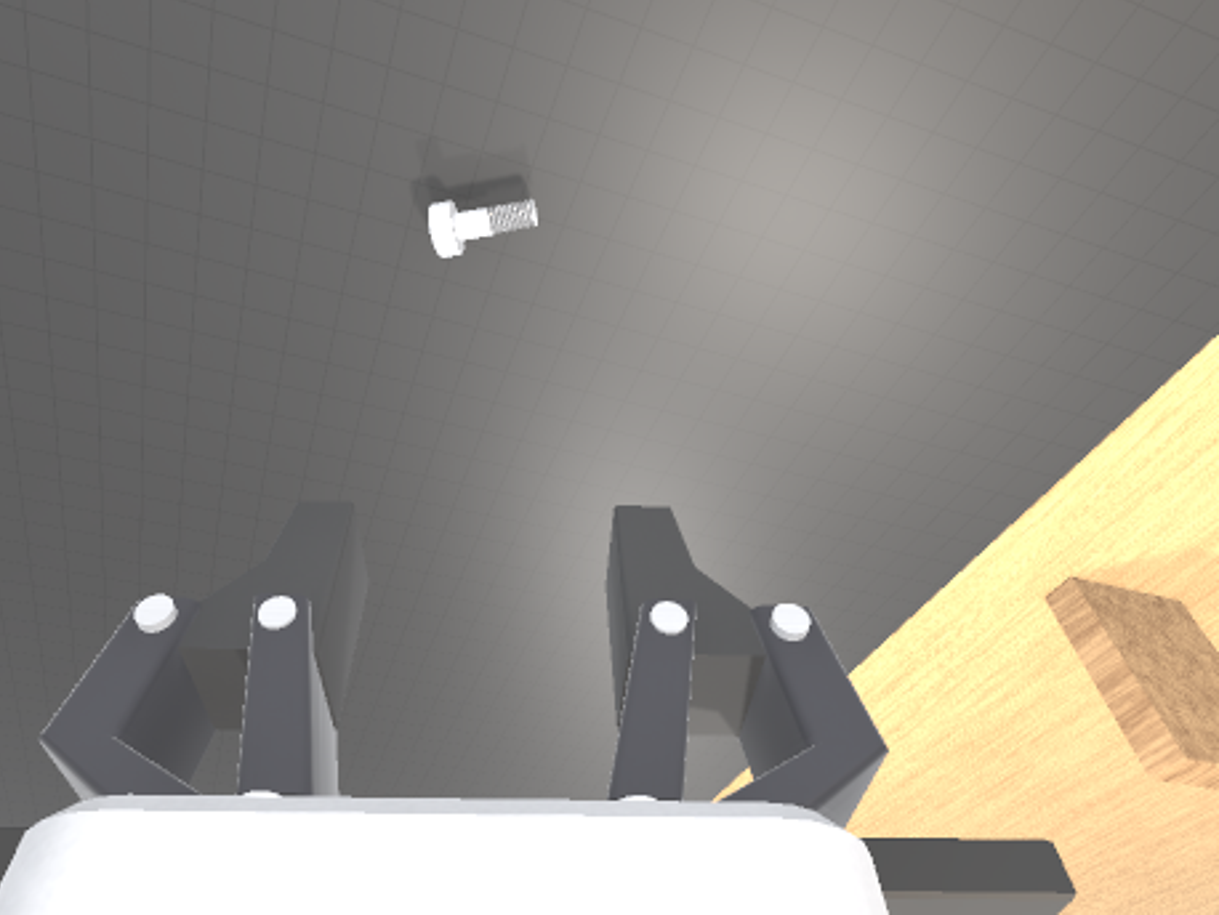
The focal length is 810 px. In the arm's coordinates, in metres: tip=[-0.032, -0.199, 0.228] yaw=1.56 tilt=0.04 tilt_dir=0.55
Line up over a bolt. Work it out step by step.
Bolt: at (475, 222)
Going straight down, the gripper lands at: (500, 166)
Offset right in the image ≈ -0.007 m
Offset up in the image ≈ -0.011 m
Image right, in the arm's axes = (cos(yaw), sin(yaw)) = (cos(1.56), sin(1.56)) = (0.011, 1.000)
Image up, in the arm's axes = (-sin(yaw), cos(yaw)) = (-1.000, 0.011)
Move = offset right × image right + offset up × image up = -0.007 × (0.011, 1.000) + (-0.011) × (-1.000, 0.011) = (0.011, -0.007) m
Target = tip + move = (-0.032, -0.199) + (0.011, -0.007) = (-0.021, -0.206) m
Length of the move = √(0.011² + (-0.007)²) = 0.013 m
Lined up already (within 0.02 m)? 0.013 < 0.02, so yes
